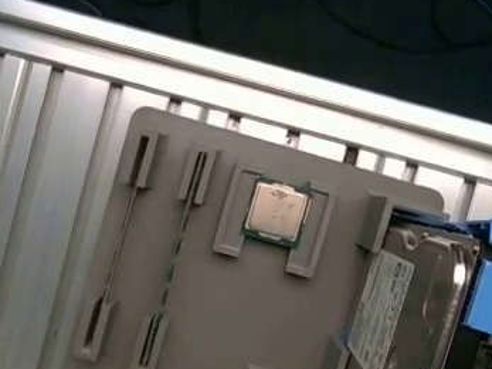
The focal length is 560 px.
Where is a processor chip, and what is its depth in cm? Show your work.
Pixel: (277, 212)
Edge pixels: (269, 241), (285, 184)
Size in the image = √((285 − 269)² + (241 − 184)²) = 59 px
True size ≈ 3.6 cm
Depth = focal length × true size / size in the image = 560 × 3.6 / 59 = 34.2 cm
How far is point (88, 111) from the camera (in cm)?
36.4
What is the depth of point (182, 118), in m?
0.36
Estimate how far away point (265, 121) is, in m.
0.36
